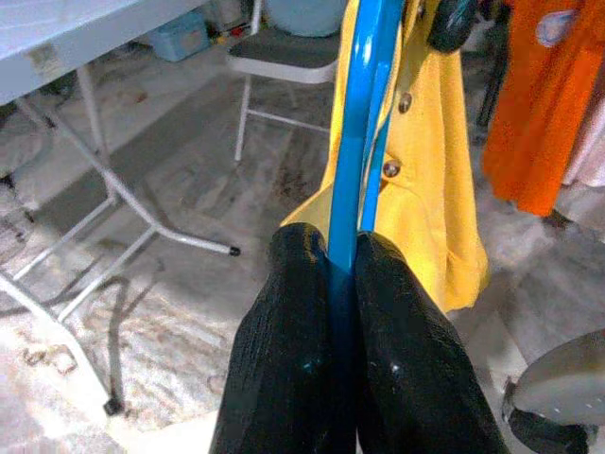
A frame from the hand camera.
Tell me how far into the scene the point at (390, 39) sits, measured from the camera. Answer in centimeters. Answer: 10.1 centimeters from the camera.
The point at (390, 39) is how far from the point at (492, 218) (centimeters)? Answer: It comes to 117.2 centimeters.
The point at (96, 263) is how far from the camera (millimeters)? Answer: Somewhere near 1077 millimeters.
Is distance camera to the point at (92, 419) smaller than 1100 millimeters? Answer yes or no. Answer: Yes.
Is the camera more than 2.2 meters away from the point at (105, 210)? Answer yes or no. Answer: No.
